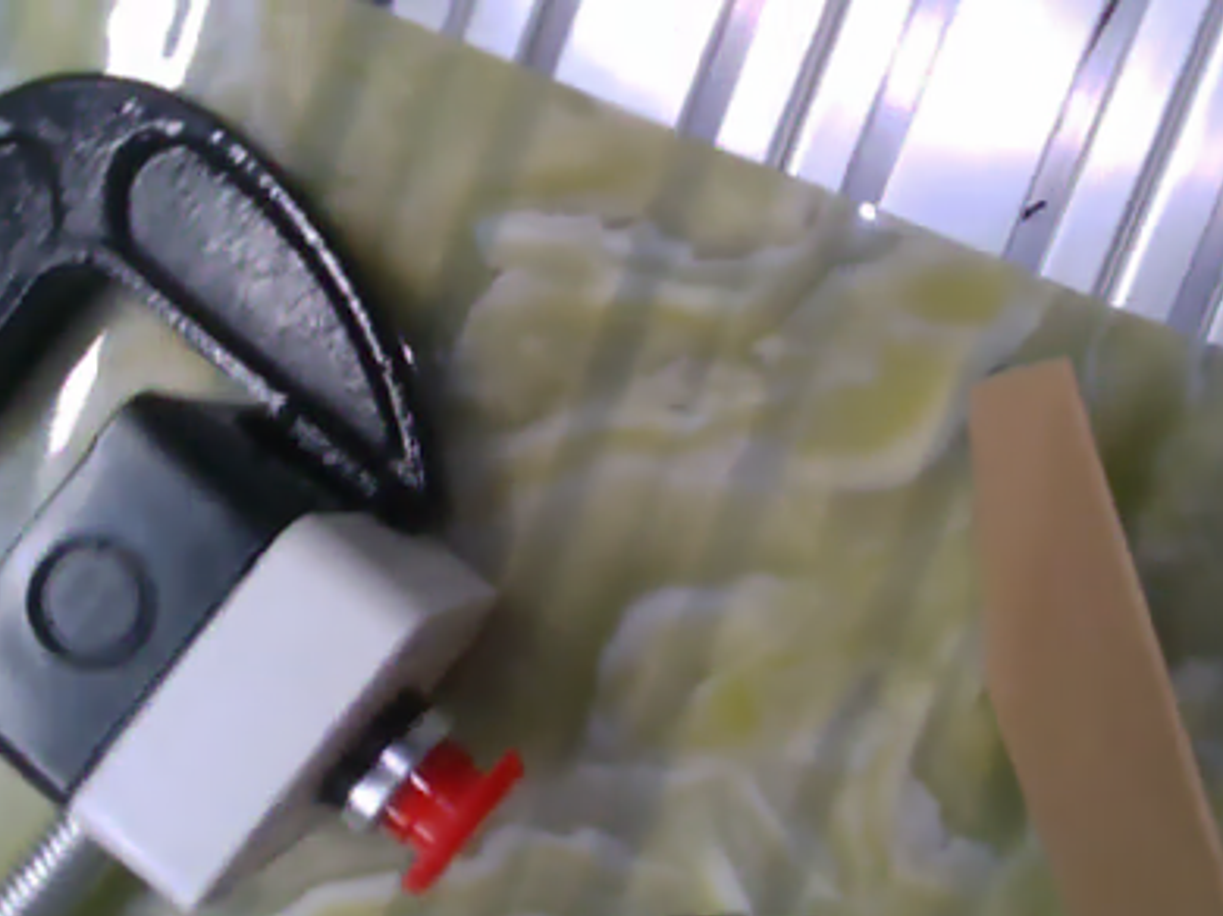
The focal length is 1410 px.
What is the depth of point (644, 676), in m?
0.328
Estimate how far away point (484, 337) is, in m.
0.325
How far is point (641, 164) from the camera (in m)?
0.321
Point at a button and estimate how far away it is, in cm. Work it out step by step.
Location: (92, 591)
Edges: (90, 541), (90, 666)
Apparent span = 666 − 541 = 125 px
True span ≈ 2.3 cm
Distance = focal length × true span / apparent span = 1410 × 2.3 / 125 = 25.9 cm
